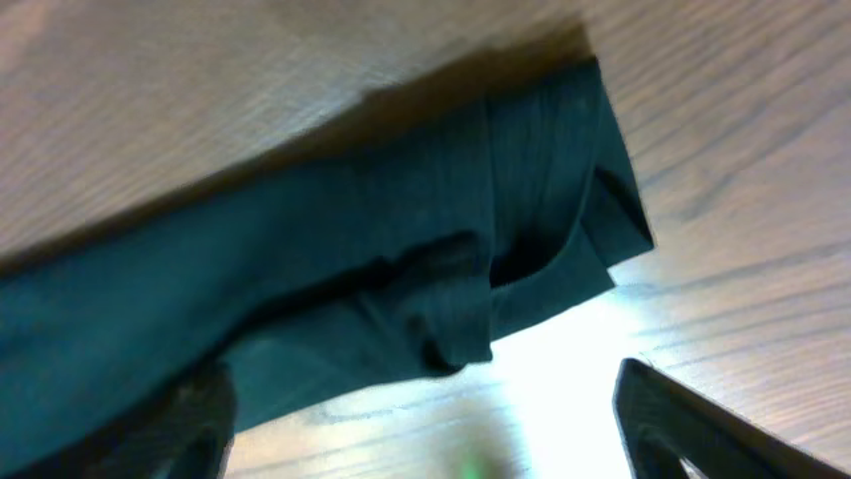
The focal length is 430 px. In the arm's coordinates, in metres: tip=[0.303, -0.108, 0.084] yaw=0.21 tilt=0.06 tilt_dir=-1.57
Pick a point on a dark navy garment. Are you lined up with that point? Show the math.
Dark navy garment: pixel (341, 277)
Where the gripper would land: (425, 219)
Error right in the image: about -0.038 m
Error up in the image: about -0.031 m
Image right, in the arm's axes = (cos(yaw), sin(yaw)) = (cos(0.21), sin(0.21)) = (0.978, 0.208)
Image up, in the arm's axes = (-sin(yaw), cos(yaw)) = (-0.208, 0.978)
Move = error right * image right + error up * image up = -0.038 * (0.978, 0.208) + (-0.031) * (-0.208, 0.978) = (-0.031, -0.038) m
New position = tip + move = (0.303, -0.108) + (-0.031, -0.038) = (0.272, -0.146) m
Length of the move = sqrt((-0.031)^2 + (-0.038)^2) = 0.049 m
Lined up (within 0.02 m)? 0.049 >= 0.02, so no
